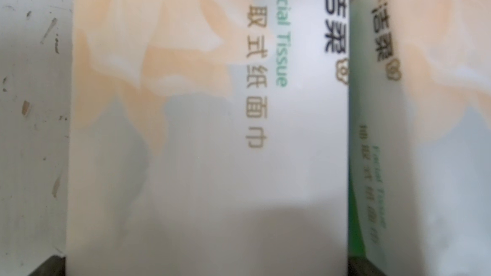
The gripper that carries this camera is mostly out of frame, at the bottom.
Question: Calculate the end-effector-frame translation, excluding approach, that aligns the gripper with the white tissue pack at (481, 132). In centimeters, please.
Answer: Right 8.1 cm and up 4.5 cm

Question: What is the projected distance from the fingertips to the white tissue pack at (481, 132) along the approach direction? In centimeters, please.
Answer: ~0.9 cm

